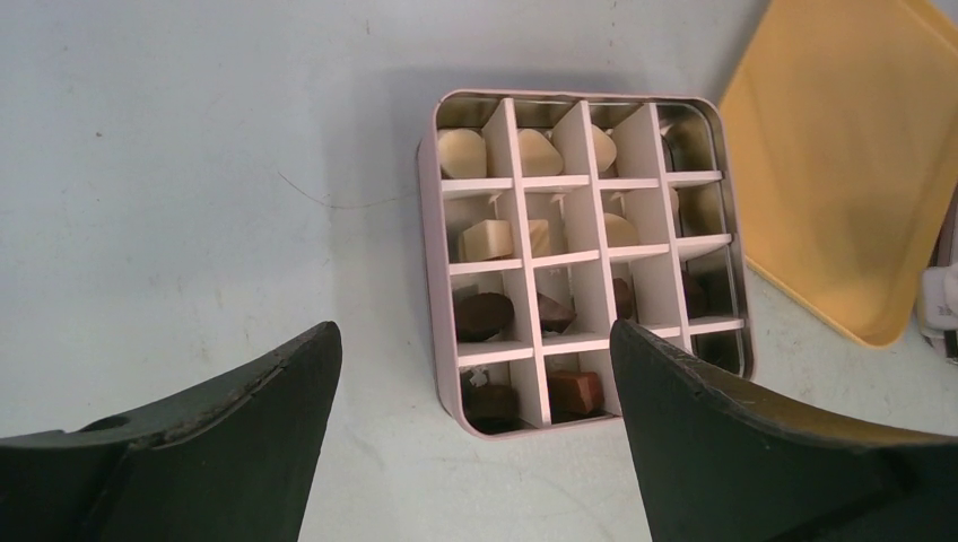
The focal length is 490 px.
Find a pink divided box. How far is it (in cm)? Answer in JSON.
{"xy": [663, 130], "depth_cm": 31.2}
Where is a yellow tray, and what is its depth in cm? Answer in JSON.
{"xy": [839, 104], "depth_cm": 39.6}
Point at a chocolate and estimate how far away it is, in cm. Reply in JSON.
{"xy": [484, 311], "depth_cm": 27.6}
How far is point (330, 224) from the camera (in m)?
0.28
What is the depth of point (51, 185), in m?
0.25
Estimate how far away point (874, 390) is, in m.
0.38
